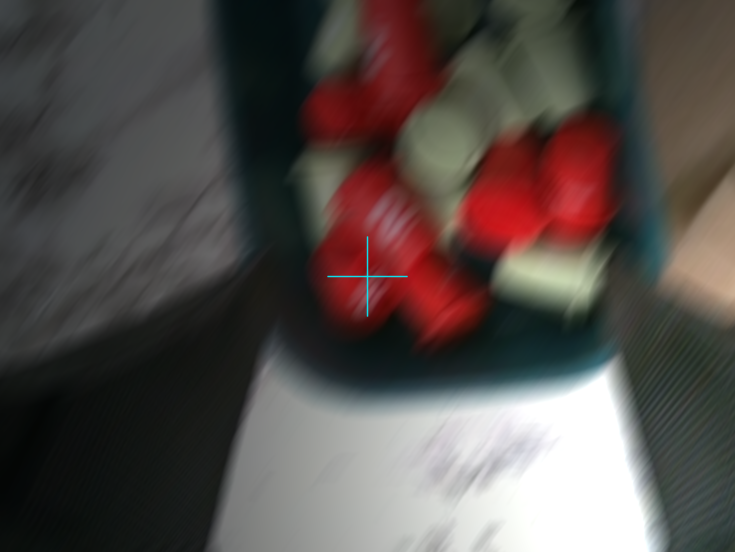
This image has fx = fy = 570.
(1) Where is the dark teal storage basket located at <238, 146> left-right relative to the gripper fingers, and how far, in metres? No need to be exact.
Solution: left: 0.08 meters
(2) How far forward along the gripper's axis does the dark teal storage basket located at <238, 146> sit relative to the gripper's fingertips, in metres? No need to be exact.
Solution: about 0.09 meters
